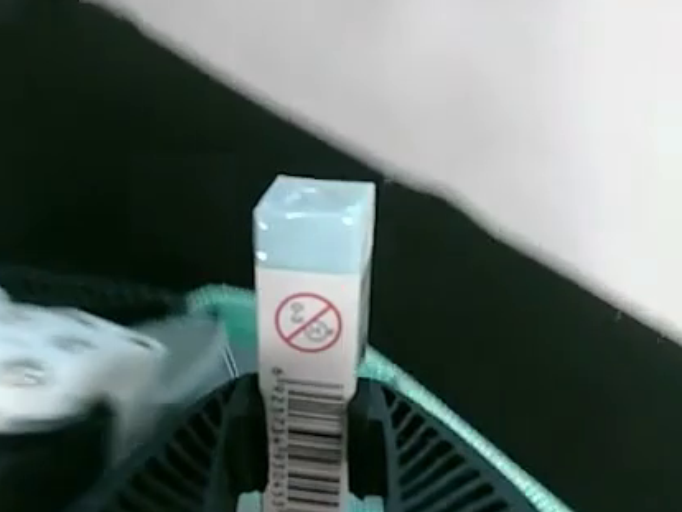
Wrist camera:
### Looking at this photo, what's the depth of the spot at pixel (323, 367)? Reply in plain English.
The distance between the lens and the spot at pixel (323, 367) is 4.8 inches.

### Looking at this photo, what's the depth of the spot at pixel (608, 116)? Reply in plain English.
The distance between the lens and the spot at pixel (608, 116) is 14.5 inches.

### Looking at this photo, what's the depth of the spot at pixel (569, 440)? Reply in plain English.
The distance between the lens and the spot at pixel (569, 440) is 15.4 inches.

### Looking at this photo, what's the depth of the spot at pixel (611, 231)? Reply in plain English.
The distance between the lens and the spot at pixel (611, 231) is 16.3 inches.

